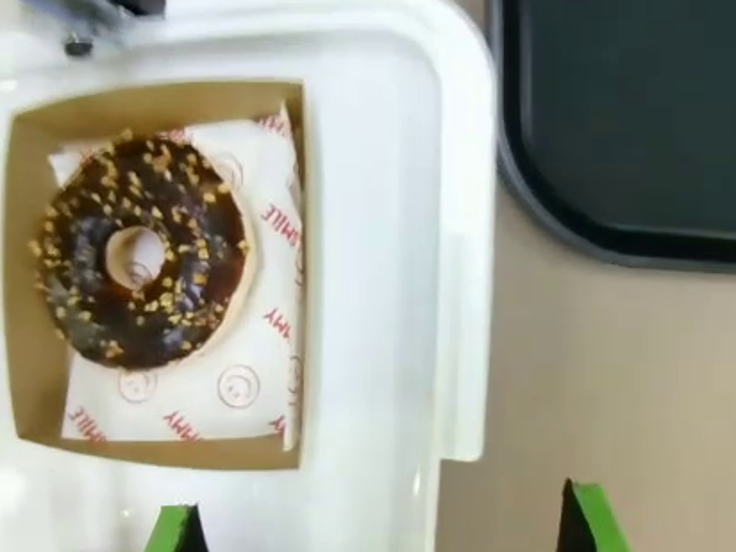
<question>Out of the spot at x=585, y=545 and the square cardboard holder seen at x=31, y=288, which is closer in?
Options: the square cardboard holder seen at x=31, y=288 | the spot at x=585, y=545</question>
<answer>the spot at x=585, y=545</answer>
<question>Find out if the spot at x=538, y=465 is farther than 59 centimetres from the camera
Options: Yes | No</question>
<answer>No</answer>
